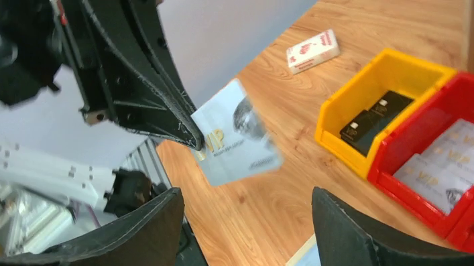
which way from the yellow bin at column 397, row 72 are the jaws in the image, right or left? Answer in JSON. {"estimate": "left"}
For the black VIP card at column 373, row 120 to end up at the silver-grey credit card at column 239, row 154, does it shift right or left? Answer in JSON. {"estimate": "left"}
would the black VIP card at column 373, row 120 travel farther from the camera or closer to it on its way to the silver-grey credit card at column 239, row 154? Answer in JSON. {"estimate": "closer"}
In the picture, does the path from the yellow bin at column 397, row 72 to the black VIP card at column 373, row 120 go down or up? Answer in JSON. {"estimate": "down"}
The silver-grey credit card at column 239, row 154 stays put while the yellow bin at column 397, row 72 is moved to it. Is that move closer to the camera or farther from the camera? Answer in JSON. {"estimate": "closer"}
